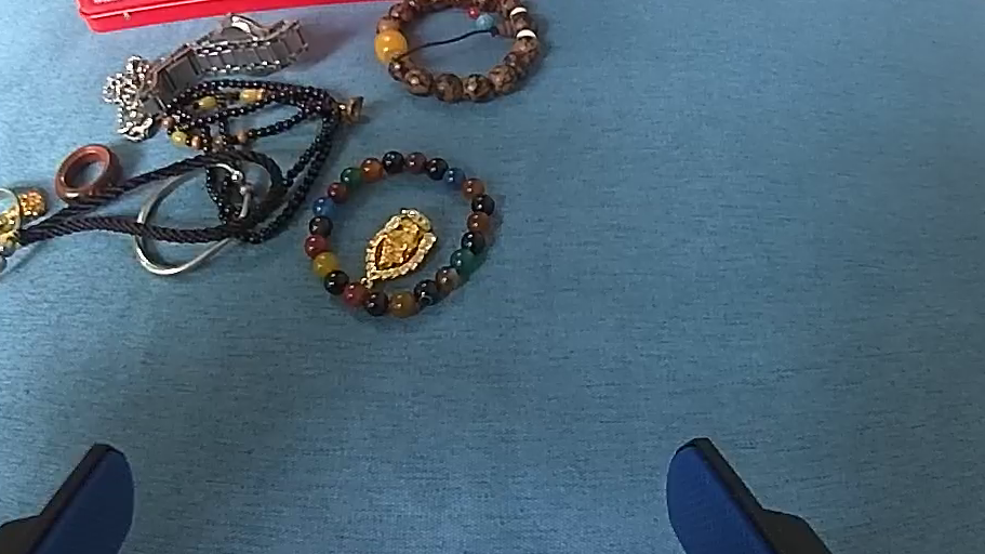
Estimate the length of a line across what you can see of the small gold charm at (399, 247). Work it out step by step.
True size ≈ 2.9 cm
Opposite edges: (365, 282), (428, 219)
Size in the image = sqrt((428 - 365)^2 + (282 - 219)^2) = 89 px
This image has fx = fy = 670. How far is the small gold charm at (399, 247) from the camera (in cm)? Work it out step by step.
Depth = focal length * true size / size in the image = 670 * 2.9 / 89 = 21.8 cm
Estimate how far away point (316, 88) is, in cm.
25.8
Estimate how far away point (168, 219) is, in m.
0.237
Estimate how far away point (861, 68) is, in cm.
25.8
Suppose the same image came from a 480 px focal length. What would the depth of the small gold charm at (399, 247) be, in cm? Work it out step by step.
Depth = focal length * true size / size in the image = 480 * 2.9 / 89 = 15.6 cm
